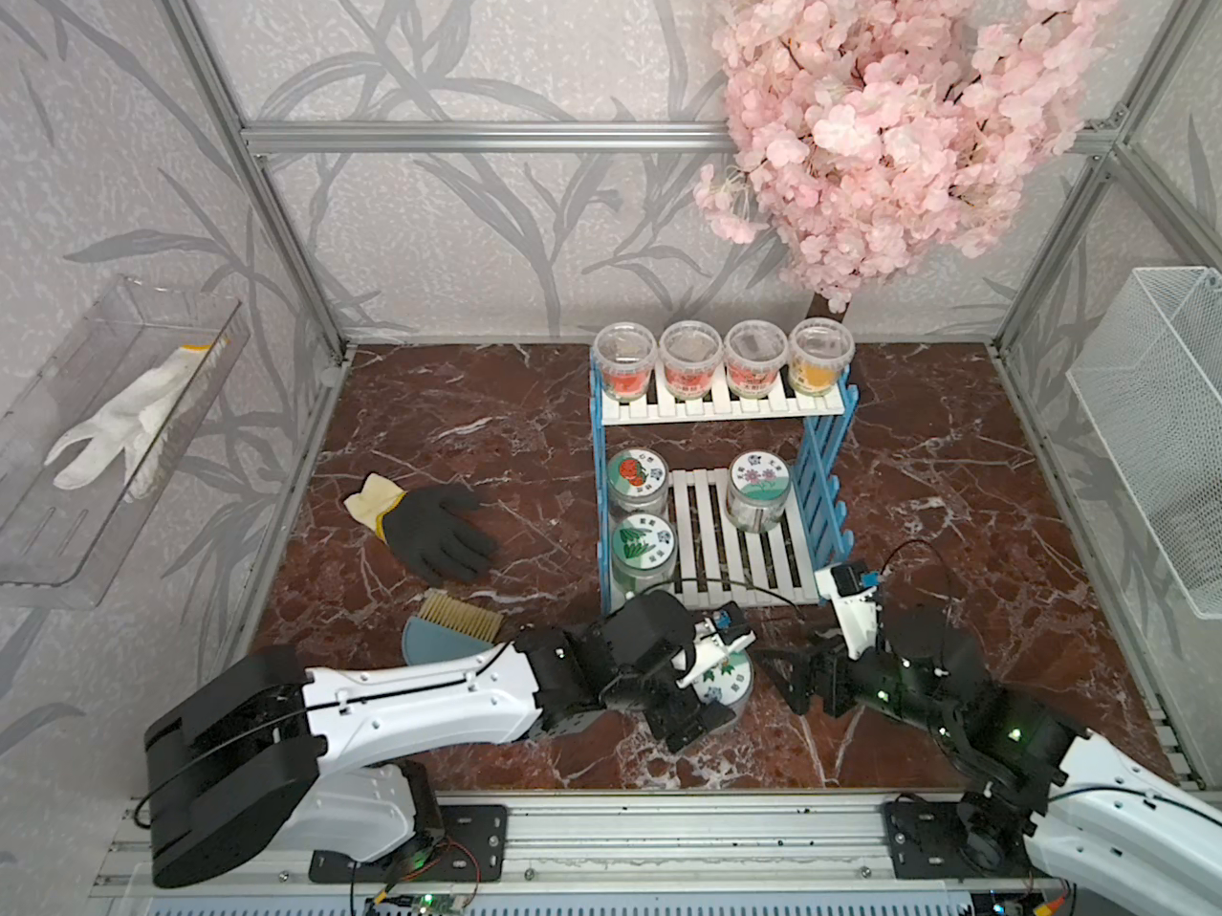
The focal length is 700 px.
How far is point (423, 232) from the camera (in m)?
1.102
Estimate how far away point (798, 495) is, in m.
1.009
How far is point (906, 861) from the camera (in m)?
0.737
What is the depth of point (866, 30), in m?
0.805
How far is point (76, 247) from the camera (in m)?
0.713
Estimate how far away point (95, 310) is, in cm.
72.5
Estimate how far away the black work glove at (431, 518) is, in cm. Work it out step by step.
Real span ≈ 13.2 cm
Edges: (399, 553), (463, 484)
Span in pixels = √((463 − 399)² + (553 − 484)²) = 94 px
Distance = focal length × real span / span in pixels = 700 × 13.2 / 94 = 98.3 cm
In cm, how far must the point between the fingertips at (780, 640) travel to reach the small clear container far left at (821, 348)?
33.0
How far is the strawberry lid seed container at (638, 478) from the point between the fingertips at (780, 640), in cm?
27.0
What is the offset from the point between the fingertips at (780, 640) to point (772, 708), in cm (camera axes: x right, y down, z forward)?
-0.1, 9.9, 4.9
